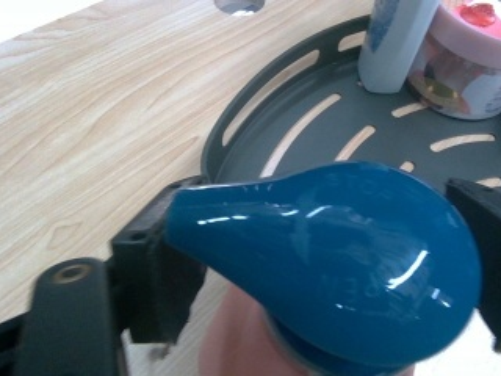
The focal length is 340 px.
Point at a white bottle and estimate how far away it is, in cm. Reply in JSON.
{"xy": [401, 18], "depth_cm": 21.5}
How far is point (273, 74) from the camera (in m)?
0.236
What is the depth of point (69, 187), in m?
0.216
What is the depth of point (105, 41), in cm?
29.0
